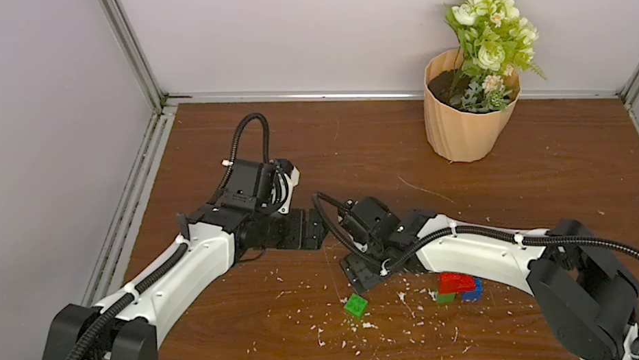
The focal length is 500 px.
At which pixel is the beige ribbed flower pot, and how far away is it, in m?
(457, 135), 1.003 m
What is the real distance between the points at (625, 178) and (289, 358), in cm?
79.2
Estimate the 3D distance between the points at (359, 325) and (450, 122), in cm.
41.5
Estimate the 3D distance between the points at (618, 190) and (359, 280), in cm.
61.1
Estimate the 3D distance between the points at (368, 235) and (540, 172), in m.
0.532
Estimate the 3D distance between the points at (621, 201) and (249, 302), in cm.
79.8
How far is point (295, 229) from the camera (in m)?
0.795
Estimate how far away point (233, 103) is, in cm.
123.3
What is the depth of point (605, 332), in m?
0.500
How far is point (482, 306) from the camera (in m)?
0.895
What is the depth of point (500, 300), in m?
0.906
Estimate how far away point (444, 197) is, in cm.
104.7
